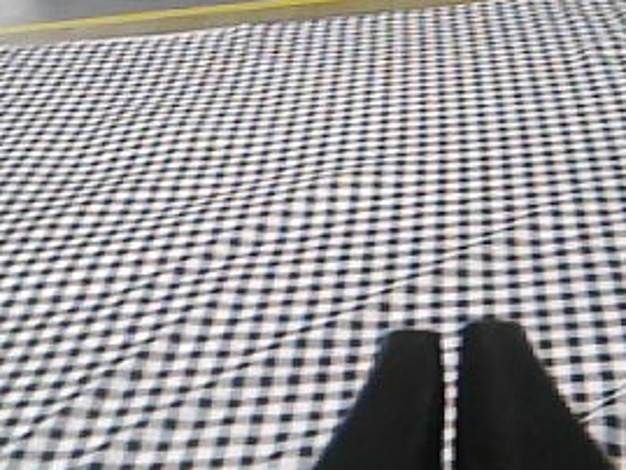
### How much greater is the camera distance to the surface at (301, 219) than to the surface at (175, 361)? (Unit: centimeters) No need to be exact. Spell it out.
Fifteen centimetres.

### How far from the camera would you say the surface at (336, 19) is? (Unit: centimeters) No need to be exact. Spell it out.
One hundred fifty-three centimetres.

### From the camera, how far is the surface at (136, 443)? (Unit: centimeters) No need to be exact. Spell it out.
Eighty-four centimetres.

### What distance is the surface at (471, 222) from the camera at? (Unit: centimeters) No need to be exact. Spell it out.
One hundred two centimetres.

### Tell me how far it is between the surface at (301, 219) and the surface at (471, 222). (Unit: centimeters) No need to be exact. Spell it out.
Sixteen centimetres.

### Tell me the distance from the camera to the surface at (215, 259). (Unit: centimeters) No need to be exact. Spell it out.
One hundred four centimetres.

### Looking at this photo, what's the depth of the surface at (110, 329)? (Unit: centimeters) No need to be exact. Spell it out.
Ninety-seven centimetres.

